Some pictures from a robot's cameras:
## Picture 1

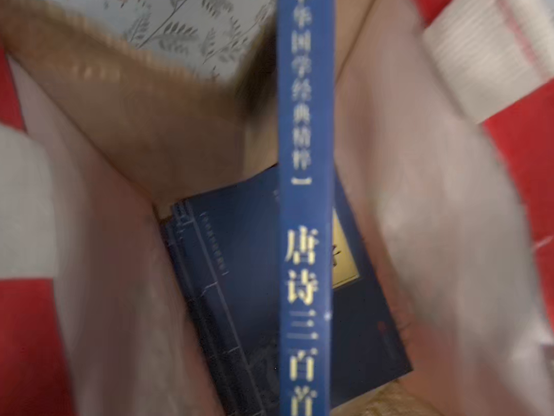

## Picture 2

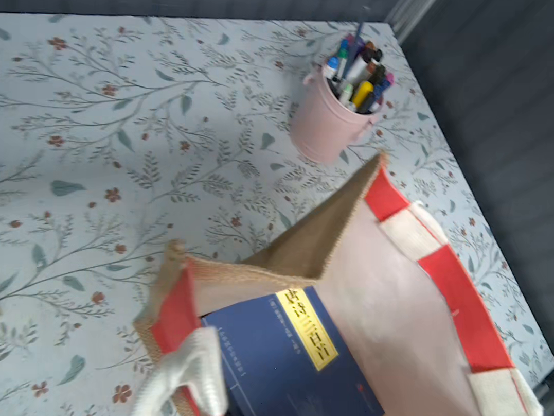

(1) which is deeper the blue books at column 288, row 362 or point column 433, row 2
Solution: Point column 433, row 2.
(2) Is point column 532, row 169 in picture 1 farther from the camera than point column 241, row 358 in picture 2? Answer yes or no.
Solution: No.
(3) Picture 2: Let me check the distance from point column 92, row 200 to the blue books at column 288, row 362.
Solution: 26.9 centimetres.
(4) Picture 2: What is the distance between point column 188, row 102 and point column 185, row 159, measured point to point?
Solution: 8.5 centimetres.
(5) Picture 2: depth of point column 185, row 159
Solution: 46.0 centimetres.
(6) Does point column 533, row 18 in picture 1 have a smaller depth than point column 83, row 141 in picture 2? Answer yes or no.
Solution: Yes.
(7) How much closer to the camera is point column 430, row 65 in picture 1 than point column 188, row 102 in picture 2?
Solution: 35.4 centimetres.
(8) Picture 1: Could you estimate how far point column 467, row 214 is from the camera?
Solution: 15.1 centimetres.
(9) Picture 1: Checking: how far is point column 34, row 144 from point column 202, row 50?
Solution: 28.8 centimetres.
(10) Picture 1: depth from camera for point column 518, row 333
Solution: 13.0 centimetres.
